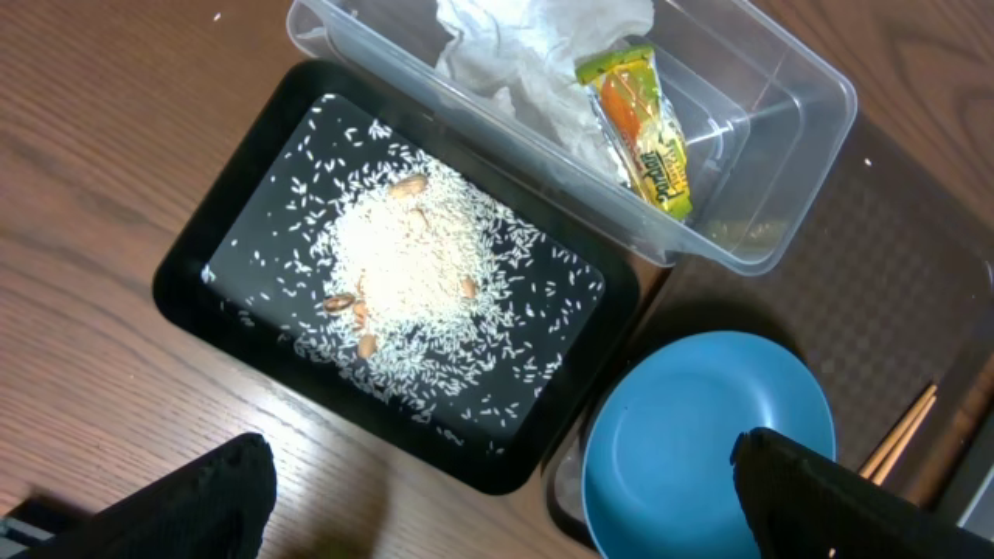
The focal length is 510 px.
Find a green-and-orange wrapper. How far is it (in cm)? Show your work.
Pixel: (618, 78)
Endpoints: (614, 147), (677, 124)
Span in the image = sqrt((677 - 614)**2 + (147 - 124)**2) = 67 px
Actual span ~ 4.7 cm
Depth = focal length * actual span / span in the image = 510 * 4.7 / 67 = 35.8 cm
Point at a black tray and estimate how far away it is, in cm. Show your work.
Pixel: (212, 312)
Endpoints: (223, 171), (590, 386)
Span in the image = sqrt((590 - 223)**2 + (386 - 171)**2) = 425 px
Actual span ~ 29.8 cm
Depth = focal length * actual span / span in the image = 510 * 29.8 / 425 = 35.8 cm
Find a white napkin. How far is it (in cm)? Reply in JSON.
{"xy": [522, 41], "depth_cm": 33.3}
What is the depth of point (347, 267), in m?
0.350
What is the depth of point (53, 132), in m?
0.316
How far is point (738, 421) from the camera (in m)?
0.414
